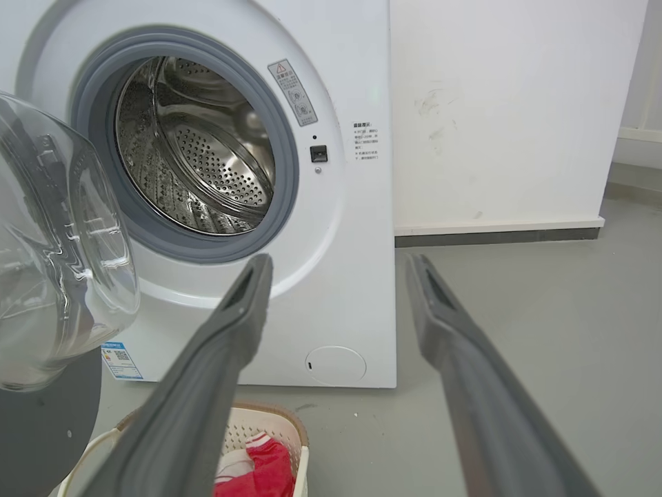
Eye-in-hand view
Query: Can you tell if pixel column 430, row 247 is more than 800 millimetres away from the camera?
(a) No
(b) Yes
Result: (b) Yes
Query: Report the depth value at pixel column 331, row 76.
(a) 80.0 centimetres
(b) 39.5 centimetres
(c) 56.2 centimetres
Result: (b) 39.5 centimetres
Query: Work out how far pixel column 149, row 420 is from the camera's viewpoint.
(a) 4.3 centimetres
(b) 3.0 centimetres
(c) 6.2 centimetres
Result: (c) 6.2 centimetres
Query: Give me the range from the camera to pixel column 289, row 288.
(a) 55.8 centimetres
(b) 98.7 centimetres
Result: (a) 55.8 centimetres
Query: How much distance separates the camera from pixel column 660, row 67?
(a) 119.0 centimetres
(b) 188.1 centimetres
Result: (a) 119.0 centimetres
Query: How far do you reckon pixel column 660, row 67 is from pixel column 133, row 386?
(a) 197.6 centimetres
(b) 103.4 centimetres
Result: (a) 197.6 centimetres
